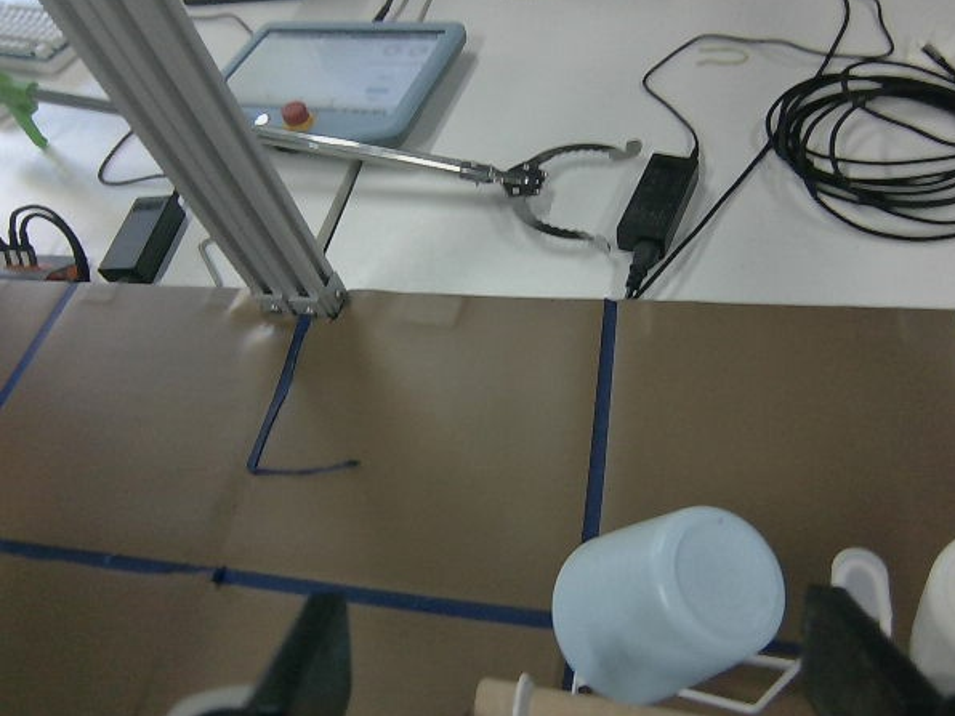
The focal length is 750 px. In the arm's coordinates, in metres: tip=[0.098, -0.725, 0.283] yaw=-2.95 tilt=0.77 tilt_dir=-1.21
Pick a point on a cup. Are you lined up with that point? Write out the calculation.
Cup: at (670, 598)
Where the gripper would land, going straight down: (609, 708)
Error right in the picture ~ 0.025 m
Error up in the picture ~ 0.038 m
Picture right, in the arm's axes = (cos(yaw), sin(yaw)) = (cos(-2.95), sin(-2.95)) = (-0.982, -0.190)
Picture up, in the arm's axes = (-sin(yaw), cos(yaw)) = (0.190, -0.982)
Move = error right * picture right + error up * picture up = 0.025 * (-0.982, -0.190) + 0.038 * (0.190, -0.982) = (-0.017, -0.042) m
Goal = tip + move = (0.098, -0.725) + (-0.017, -0.042) = (0.081, -0.767) m
Distance to move = sqrt((-0.017)**2 + (-0.042)**2) = 0.045 m
Lined up (within 0.02 m)? 0.045 >= 0.02, so no
